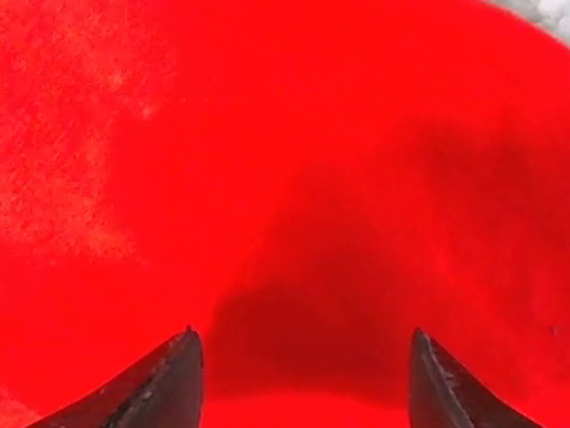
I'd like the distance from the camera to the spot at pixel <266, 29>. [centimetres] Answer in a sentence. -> In camera coordinates, the spot at pixel <266, 29> has a depth of 13.9 cm.
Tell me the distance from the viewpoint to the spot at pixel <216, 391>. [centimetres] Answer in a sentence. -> The spot at pixel <216, 391> sits 16.4 cm from the camera.
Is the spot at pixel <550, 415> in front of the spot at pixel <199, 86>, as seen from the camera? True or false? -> false
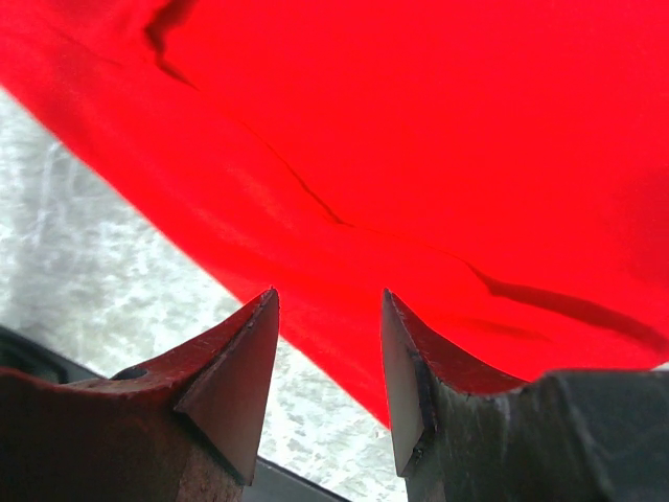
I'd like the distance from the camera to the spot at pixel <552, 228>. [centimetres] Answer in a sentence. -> In camera coordinates, the spot at pixel <552, 228> has a depth of 21.8 cm.
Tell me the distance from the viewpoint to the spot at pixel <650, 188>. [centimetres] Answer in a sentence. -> The spot at pixel <650, 188> sits 19.7 cm from the camera.
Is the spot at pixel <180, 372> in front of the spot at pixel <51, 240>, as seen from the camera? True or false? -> true
